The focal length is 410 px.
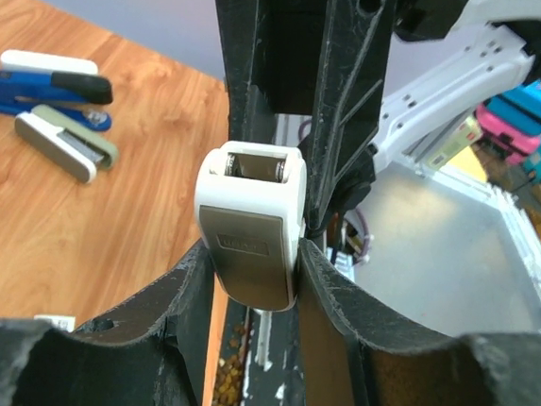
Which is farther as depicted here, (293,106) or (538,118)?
(538,118)

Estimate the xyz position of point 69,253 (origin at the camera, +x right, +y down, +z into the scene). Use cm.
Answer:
(-18.9, 4.7, 37.7)

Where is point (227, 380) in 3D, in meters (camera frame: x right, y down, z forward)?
(-0.040, 0.164, 0.376)

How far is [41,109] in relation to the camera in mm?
435

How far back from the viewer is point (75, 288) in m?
0.359

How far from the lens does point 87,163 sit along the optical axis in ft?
1.364

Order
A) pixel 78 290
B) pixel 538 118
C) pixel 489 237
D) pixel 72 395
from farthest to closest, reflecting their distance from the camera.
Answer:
pixel 538 118
pixel 489 237
pixel 78 290
pixel 72 395

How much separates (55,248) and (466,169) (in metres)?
1.259

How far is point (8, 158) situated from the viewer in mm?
412

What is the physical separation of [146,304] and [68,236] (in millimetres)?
346

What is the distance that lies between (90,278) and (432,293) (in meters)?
0.451

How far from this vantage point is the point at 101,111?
0.499 metres

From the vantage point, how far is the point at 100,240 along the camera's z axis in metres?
0.401

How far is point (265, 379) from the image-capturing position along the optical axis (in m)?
0.387

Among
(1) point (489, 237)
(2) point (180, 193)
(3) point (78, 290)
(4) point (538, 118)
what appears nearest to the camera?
(3) point (78, 290)

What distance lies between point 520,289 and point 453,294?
180 mm

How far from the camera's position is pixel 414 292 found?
566 millimetres

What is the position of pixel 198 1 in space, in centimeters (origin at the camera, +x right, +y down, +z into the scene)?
(-11.6, -32.6, 65.0)

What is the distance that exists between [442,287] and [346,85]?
21.03 inches

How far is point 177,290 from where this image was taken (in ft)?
0.308

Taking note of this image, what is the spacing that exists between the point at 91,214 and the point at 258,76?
32.1 cm

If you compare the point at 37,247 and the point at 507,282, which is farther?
the point at 507,282

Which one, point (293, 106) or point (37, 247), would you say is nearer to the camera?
point (293, 106)
